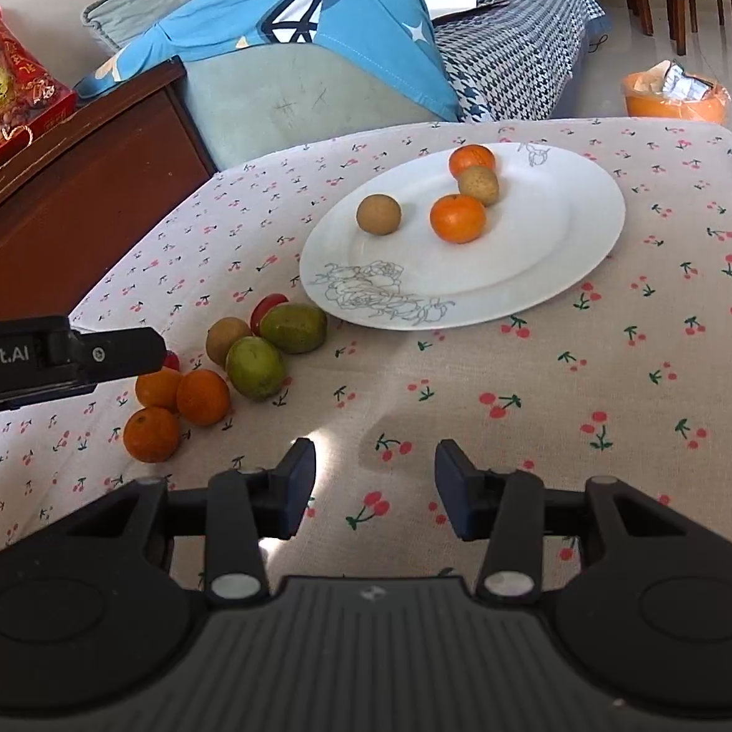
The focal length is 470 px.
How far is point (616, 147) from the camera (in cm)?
30.0
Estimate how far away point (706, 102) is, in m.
0.499
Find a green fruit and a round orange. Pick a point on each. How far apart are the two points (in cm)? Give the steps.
Green fruit: pixel (254, 367), depth ~ 22.2 cm
Round orange: pixel (151, 438), depth ~ 21.4 cm
Offset in the image plane ~ 6.6 cm
Depth offset = 22.2 - 21.4 = 0.8 cm
Straight-line distance = sqrt(offset in the image plane**2 + depth offset**2) = sqrt(6.6**2 + 0.8**2) = 6.6 cm
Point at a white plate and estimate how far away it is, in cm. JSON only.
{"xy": [556, 221], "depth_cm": 25.0}
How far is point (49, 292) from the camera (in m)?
0.391
